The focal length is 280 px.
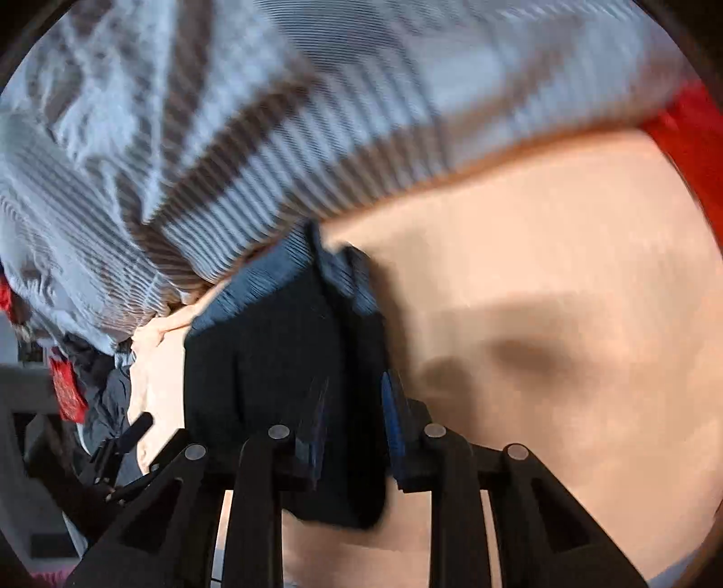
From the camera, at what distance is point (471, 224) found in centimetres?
19.2

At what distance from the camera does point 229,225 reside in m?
0.22

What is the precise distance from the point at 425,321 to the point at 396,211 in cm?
9.7

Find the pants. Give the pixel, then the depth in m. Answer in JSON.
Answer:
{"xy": [280, 362], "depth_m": 0.186}

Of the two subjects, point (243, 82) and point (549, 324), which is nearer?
point (243, 82)

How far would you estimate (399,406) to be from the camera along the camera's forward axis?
0.293ft

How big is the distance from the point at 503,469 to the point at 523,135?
0.21m

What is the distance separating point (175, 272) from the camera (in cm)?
26.1

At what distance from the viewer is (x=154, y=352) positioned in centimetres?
45.0

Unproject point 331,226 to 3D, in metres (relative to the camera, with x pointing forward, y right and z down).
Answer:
(0.258, -0.020, -0.077)

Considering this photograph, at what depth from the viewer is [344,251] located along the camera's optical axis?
7.18 inches

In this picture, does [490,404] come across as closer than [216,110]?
No

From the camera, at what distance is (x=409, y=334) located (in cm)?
20.5

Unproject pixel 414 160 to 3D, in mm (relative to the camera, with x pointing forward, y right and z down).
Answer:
(181, 46, -108)

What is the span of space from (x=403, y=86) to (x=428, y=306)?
15.4 cm

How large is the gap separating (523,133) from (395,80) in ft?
0.34

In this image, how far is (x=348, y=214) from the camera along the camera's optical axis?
247mm

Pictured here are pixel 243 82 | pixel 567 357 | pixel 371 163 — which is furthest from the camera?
pixel 371 163
